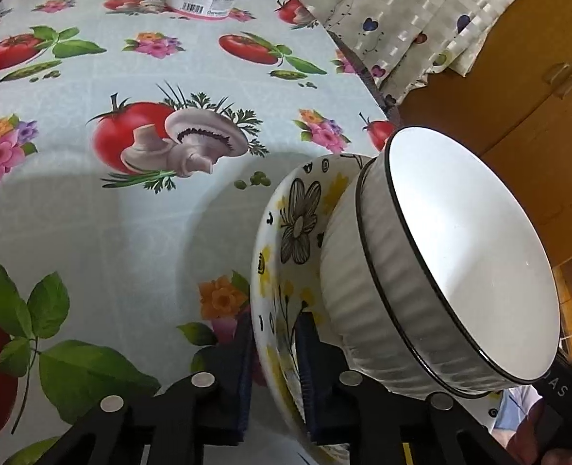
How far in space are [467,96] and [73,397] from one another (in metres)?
1.029

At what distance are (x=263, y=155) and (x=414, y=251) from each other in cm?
14.1

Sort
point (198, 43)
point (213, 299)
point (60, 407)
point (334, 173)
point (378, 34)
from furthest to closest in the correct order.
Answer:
1. point (378, 34)
2. point (198, 43)
3. point (334, 173)
4. point (213, 299)
5. point (60, 407)

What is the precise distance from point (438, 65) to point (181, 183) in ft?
2.936

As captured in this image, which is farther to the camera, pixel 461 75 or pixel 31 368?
pixel 461 75

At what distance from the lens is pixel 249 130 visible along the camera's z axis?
0.674 ft

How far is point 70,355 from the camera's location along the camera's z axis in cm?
9.0

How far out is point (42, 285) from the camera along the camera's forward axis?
0.316 feet

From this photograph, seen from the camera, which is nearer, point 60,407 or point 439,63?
point 60,407

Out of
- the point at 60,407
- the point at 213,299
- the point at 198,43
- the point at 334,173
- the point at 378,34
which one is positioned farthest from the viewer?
the point at 378,34

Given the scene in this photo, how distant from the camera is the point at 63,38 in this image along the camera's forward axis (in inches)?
6.69

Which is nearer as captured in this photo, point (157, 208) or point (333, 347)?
point (333, 347)

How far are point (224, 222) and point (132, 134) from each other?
80 millimetres

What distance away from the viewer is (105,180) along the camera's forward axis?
0.135m

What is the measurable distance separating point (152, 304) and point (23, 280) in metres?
0.064

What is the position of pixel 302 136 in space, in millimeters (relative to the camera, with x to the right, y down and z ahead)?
(14, -77, 231)

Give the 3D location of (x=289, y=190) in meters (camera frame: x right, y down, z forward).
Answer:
(0.002, -0.019, 0.138)

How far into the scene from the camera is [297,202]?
0.143 m

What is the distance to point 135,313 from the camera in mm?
113

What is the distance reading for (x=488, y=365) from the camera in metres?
0.072

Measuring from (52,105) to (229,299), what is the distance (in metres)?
0.171

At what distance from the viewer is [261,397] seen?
12.0cm

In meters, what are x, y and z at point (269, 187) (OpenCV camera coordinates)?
(-0.010, -0.028, 0.186)
